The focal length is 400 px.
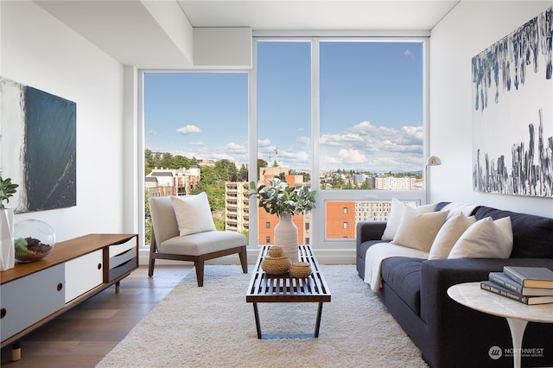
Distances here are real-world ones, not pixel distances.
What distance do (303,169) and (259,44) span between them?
67.5 inches

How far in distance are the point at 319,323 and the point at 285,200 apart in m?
1.48

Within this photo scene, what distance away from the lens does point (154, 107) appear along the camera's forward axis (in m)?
5.21

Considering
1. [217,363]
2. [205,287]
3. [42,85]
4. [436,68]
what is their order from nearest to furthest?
[217,363] → [42,85] → [205,287] → [436,68]

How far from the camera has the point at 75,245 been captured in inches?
130

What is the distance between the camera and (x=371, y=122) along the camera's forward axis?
5.12 metres

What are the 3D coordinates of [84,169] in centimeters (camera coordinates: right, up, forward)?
(-193, 14, 397)

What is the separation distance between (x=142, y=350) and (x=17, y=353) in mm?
720

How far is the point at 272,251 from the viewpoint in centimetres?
297

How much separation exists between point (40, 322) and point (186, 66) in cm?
343

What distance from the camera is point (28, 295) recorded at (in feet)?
7.66

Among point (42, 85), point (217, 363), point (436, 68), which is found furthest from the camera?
point (436, 68)

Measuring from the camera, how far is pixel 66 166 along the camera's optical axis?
3.59m

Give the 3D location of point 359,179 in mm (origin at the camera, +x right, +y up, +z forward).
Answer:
(1083, 62, 5152)

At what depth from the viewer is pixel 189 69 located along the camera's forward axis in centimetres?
511

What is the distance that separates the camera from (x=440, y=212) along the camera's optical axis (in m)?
3.51

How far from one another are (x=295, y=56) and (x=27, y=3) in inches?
119

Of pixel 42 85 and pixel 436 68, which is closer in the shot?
pixel 42 85

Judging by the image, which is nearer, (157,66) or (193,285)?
(193,285)

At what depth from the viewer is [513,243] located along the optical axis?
2535 mm

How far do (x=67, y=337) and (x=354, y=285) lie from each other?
2500 millimetres

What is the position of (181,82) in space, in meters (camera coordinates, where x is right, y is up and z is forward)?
(-1.25, 1.33, 5.20)

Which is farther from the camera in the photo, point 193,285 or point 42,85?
point 193,285
